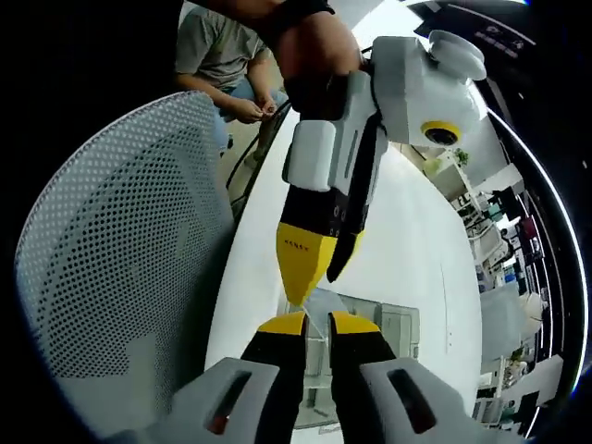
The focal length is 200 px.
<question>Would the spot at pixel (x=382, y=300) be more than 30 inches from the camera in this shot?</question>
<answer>No</answer>
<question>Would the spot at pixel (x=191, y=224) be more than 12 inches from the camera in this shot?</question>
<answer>No</answer>
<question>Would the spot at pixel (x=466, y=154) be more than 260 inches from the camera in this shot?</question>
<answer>No</answer>
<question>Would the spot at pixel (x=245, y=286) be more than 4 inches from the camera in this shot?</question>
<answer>Yes</answer>
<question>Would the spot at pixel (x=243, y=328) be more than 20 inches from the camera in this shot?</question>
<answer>No</answer>
